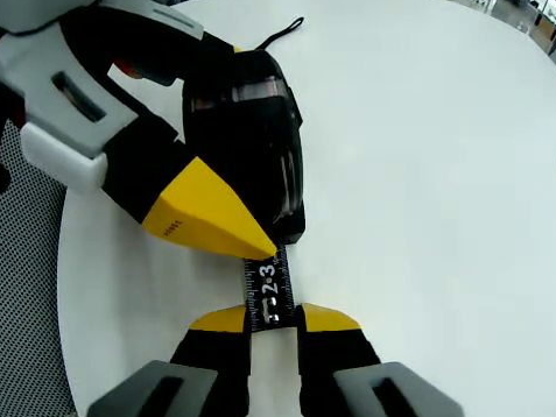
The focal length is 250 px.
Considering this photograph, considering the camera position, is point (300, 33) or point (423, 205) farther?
point (300, 33)

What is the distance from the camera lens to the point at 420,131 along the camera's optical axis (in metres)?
0.168

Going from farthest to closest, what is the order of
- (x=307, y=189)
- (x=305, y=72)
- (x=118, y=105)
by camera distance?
(x=305, y=72) > (x=307, y=189) > (x=118, y=105)

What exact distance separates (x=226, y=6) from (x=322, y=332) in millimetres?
404

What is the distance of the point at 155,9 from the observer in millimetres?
88

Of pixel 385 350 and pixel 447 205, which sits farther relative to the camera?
pixel 447 205

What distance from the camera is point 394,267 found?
134 mm

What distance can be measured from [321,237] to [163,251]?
0.099 m

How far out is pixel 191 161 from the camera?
74 millimetres

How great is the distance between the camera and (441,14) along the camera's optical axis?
0.885 feet

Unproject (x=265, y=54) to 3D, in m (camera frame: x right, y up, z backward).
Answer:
(-0.005, 0.064, -0.088)

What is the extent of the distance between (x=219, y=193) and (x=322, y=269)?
0.273 ft

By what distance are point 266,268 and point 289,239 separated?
0.065 feet

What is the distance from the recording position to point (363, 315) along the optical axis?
0.126 metres

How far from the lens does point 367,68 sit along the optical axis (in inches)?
7.80

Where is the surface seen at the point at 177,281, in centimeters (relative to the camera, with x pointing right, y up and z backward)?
(-6.1, -4.5, -13.8)

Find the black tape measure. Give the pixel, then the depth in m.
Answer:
[251,129], 0.081 m

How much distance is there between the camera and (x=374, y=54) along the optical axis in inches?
8.15
